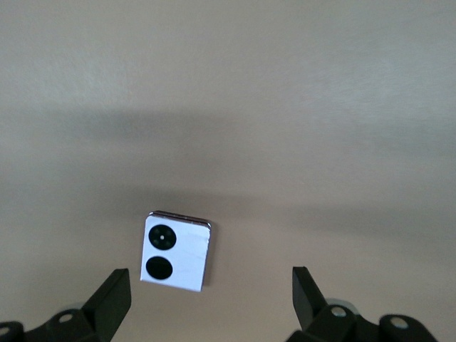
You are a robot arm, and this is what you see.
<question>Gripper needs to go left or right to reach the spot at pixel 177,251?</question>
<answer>left</answer>
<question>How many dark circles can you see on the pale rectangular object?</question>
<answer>There are two dark circles on it.</answer>
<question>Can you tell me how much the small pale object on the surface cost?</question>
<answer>No, I can't tell its price from a photo.</answer>
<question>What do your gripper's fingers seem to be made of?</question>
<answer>Black plastic or metal</answer>
